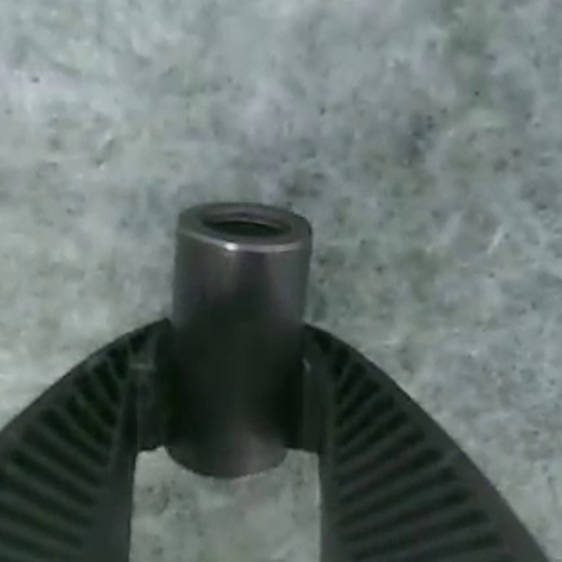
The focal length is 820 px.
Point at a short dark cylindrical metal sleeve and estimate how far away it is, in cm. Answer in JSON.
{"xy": [243, 253], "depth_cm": 11.0}
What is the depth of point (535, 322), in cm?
13.7
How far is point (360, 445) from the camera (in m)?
0.103
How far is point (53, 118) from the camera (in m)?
0.127
